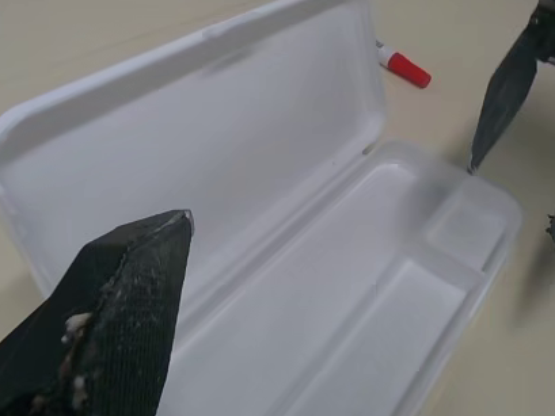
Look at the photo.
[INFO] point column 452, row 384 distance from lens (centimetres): 21.4
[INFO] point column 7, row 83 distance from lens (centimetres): 32.8
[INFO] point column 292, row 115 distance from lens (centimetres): 24.2
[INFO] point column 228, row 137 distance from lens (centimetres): 21.5
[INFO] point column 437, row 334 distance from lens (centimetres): 22.7
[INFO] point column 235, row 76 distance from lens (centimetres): 21.1
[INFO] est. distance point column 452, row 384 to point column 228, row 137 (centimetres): 13.4
